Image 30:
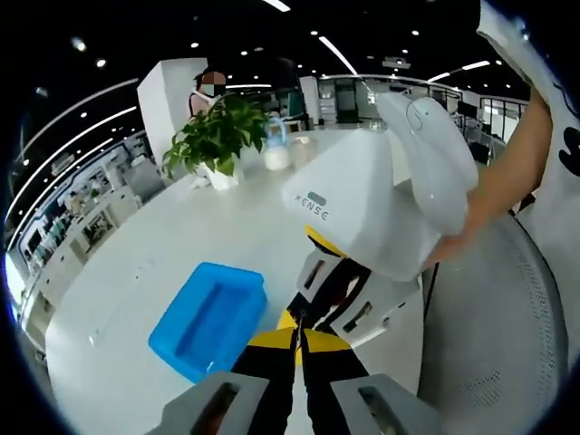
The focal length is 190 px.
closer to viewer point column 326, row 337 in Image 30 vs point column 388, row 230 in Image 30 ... point column 388, row 230 in Image 30
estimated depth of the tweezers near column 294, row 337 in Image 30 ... 97 mm
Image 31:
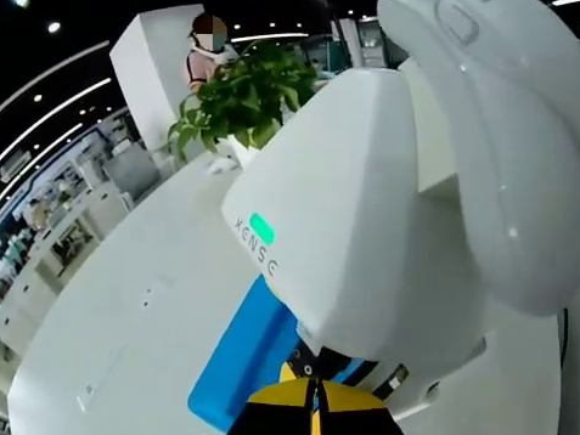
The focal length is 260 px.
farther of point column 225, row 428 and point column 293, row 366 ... point column 225, row 428
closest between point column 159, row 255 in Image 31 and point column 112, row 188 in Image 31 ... point column 159, row 255 in Image 31
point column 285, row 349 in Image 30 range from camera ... 81 mm
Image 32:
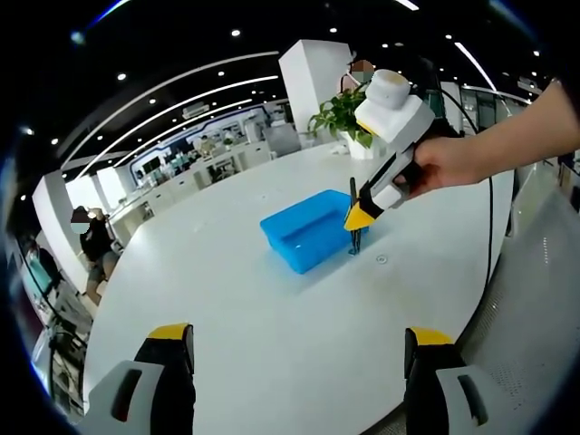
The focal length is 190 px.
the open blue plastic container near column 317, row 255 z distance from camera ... 291 mm
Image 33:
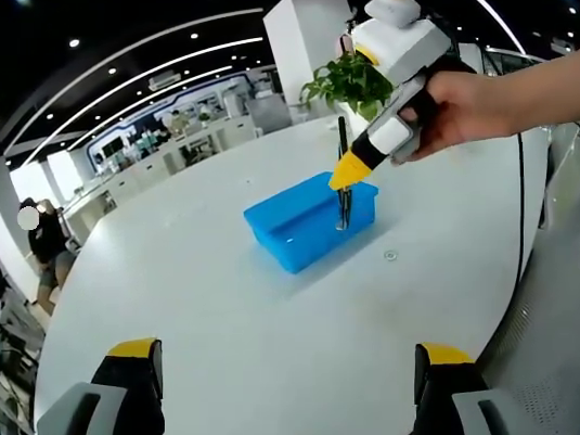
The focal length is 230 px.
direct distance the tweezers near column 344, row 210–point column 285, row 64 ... 3416 mm
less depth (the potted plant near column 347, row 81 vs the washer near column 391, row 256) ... the washer
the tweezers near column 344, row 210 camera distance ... 246 mm
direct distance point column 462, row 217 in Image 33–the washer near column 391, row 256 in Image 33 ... 152 mm
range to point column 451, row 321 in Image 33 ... 170 mm
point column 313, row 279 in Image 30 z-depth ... 150 mm
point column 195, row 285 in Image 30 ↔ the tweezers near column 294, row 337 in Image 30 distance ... 238 mm
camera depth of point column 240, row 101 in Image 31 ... 510 mm
